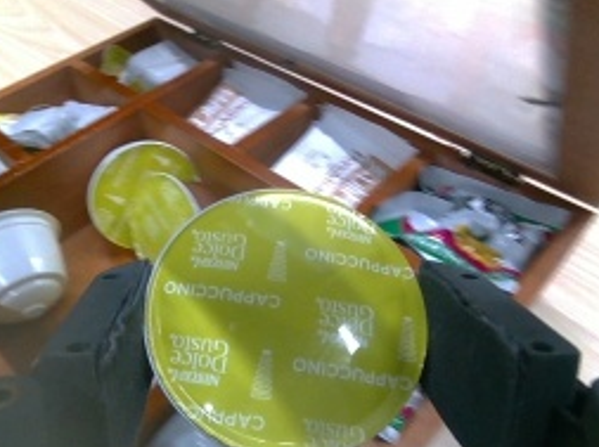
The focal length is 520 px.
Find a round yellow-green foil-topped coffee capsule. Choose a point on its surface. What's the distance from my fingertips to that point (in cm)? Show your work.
Where the fingertips would meet: at (279, 296), depth ~ 11.2 cm
Round yellow-green foil-topped coffee capsule: at (285, 315), depth ~ 8.6 cm
Forward = object depth - fingertip depth = 8.6 - 11.2 = -2.6 cm
Right of the fingertips ~ -0.1 cm
Down from the fingertips ~ 0.2 cm
Straight-line distance = sqrt(forward**2 + right**2 + down**2) = sqrt((-2.6)**2 + (-0.1)**2 + 0.2**2) = 2.6 cm
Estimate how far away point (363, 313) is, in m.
0.087
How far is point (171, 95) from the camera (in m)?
0.266
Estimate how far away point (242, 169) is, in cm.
22.1
